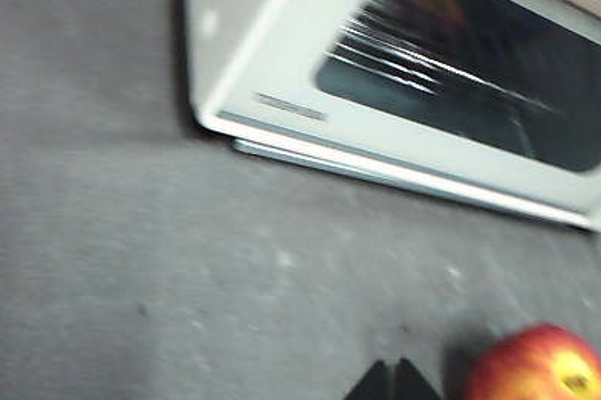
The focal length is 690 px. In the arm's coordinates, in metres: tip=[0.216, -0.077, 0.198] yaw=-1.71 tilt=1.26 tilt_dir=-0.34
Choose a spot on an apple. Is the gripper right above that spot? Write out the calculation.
Apple: at (543, 399)
Where the gripper would land: below the picture
Error right in the picture ≈ 0.160 m
Error up in the picture ≈ 0.121 m
Picture right, in the arm's axes = (cos(yaw), sin(yaw)) = (cos(-1.71), sin(-1.71)) = (-0.139, -0.990)
Picture up, in the arm's axes = (-sin(yaw), cos(yaw)) = (0.990, -0.139)
Move = error right * picture right + error up * picture up = 0.160 * (-0.139, -0.990) + 0.121 * (0.990, -0.139) = (0.098, -0.175) m
New position = tip + move = (0.216, -0.077) + (0.098, -0.175) = (0.314, -0.252) m
Length of the move = sqrt(0.098^2 + (-0.175)^2) = 0.201 m
Lined up (within 0.02 m)? 0.201 >= 0.02, so no
